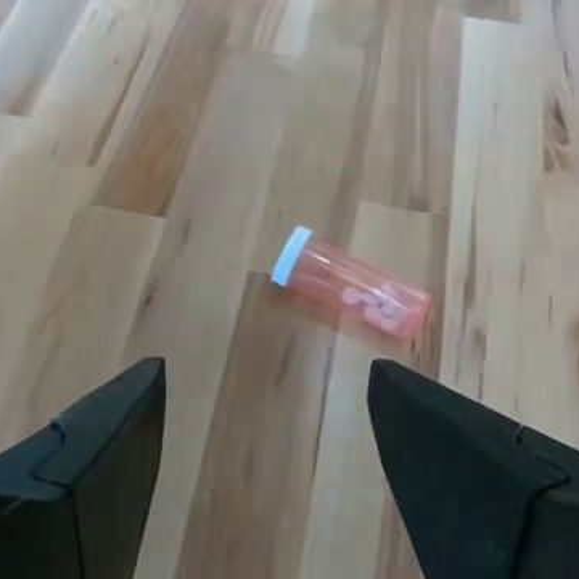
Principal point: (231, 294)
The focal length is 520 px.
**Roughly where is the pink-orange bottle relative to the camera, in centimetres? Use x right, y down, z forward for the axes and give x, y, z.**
(3.7, -1.0, 22.2)

